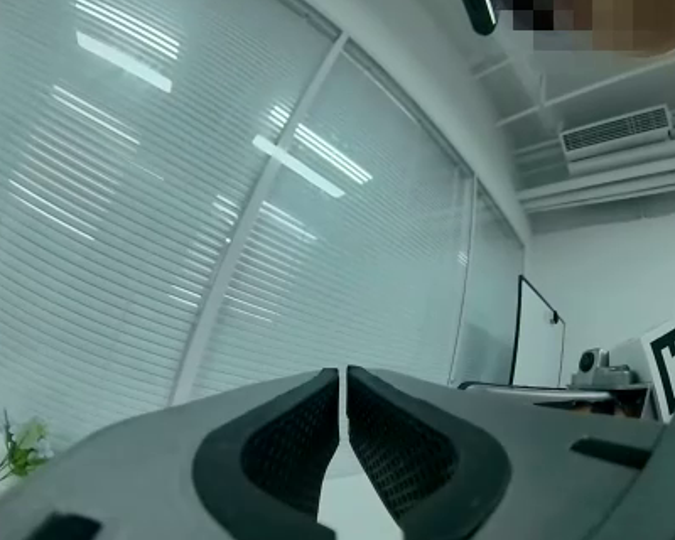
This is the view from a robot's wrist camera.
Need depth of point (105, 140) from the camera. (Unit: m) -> 0.391 m
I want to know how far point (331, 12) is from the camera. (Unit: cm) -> 75.6 cm
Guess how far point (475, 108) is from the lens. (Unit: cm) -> 152.1 cm
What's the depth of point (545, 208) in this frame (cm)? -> 183.0 cm
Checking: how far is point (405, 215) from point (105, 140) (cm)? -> 98.3 cm
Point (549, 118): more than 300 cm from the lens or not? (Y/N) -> N
